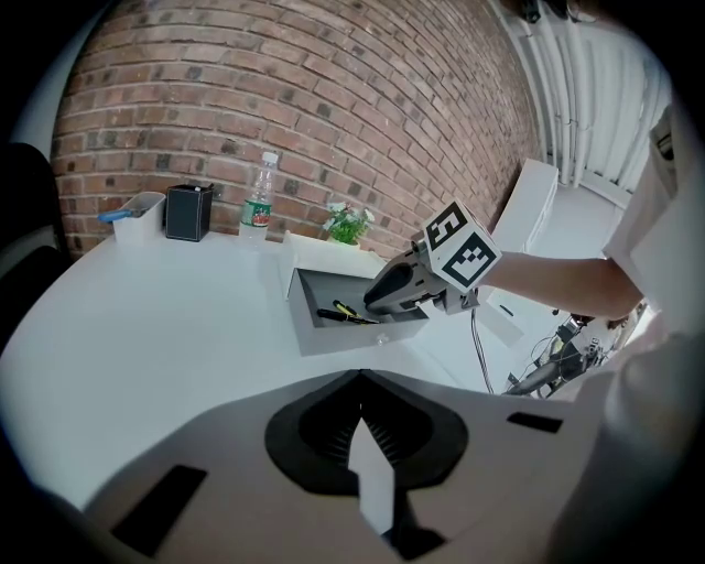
Find out if the box at <332, 332> is farther than 5 inches from the camera
(Y/N)
Answer: Y
Find out if the surface at <323, 185> is farther than 10 inches from the camera
(Y/N)
Answer: Y
Find out if the surface at <484, 205> is farther than 22 inches from the camera
(Y/N)
Answer: Y
Find out if the surface at <371, 195> is farther than 13 inches from the camera
(Y/N)
Answer: Y
Find out if the surface at <393, 152> is farther than 10 inches from the camera
(Y/N)
Answer: Y
Find out if the surface at <433, 241> is farther than 5 inches from the camera
(Y/N)
Answer: Y
How far is the surface at <492, 214> from me, looking through this camera (inches)?
Answer: 39 inches, roughly.
